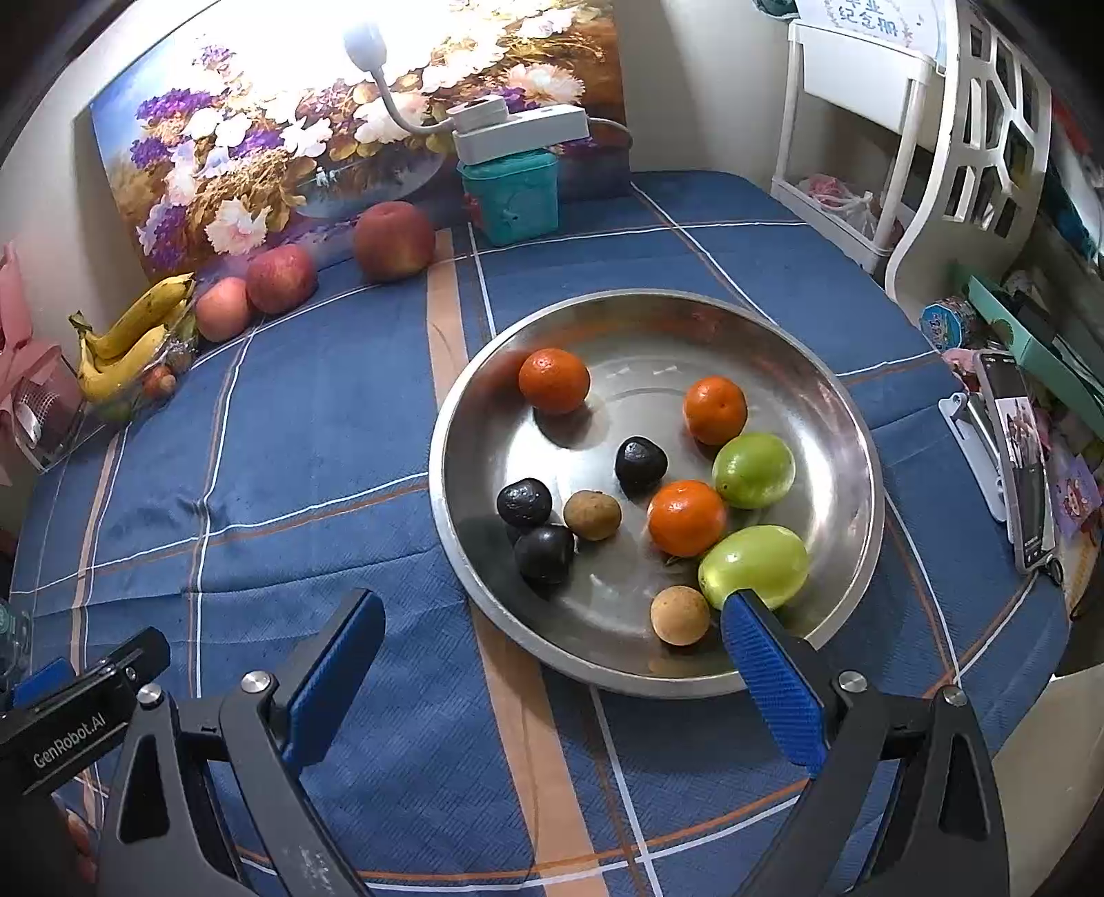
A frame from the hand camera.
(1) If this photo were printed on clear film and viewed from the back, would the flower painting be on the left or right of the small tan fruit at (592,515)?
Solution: right
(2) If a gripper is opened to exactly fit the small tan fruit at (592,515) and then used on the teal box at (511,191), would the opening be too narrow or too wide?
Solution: too narrow
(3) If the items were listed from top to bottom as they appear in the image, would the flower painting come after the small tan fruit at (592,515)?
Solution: no
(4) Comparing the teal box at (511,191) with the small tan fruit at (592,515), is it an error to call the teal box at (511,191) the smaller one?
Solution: yes
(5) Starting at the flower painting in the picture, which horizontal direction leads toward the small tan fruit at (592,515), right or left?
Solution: right
